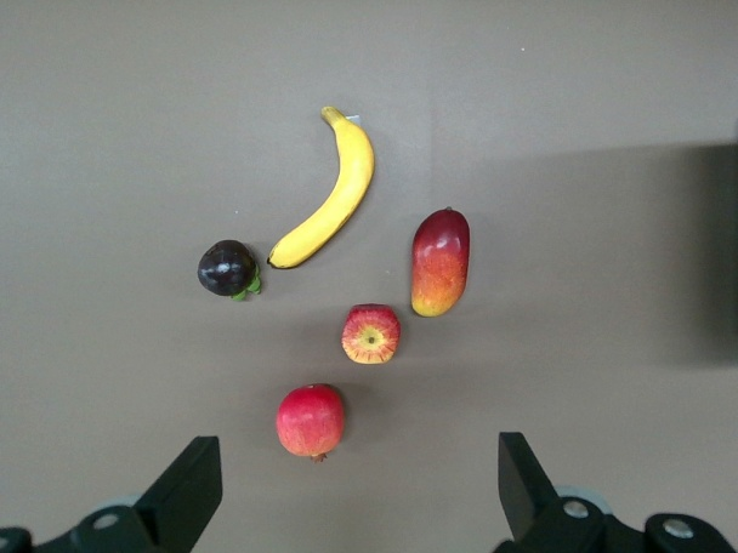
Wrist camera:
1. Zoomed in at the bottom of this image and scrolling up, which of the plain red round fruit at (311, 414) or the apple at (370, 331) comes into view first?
the plain red round fruit
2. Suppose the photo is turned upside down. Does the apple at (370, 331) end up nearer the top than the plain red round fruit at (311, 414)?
no
